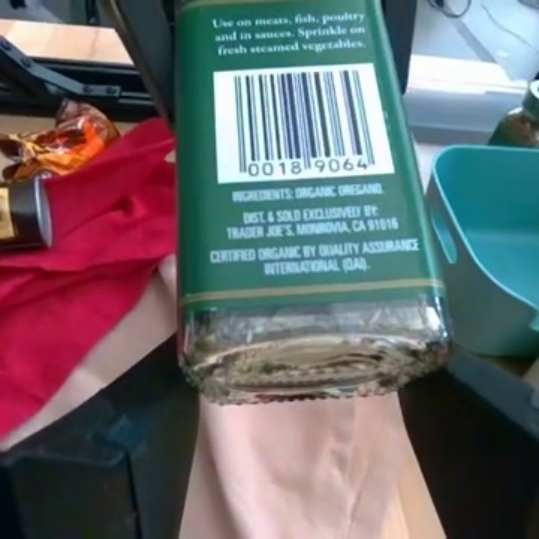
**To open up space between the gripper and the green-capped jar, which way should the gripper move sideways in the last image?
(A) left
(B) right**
(A) left

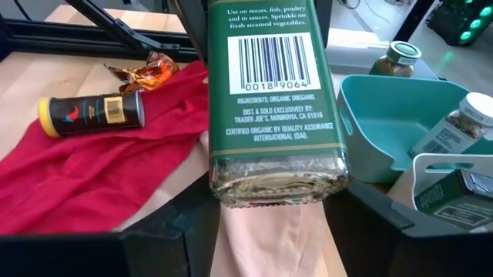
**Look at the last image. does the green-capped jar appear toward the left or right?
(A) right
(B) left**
(A) right

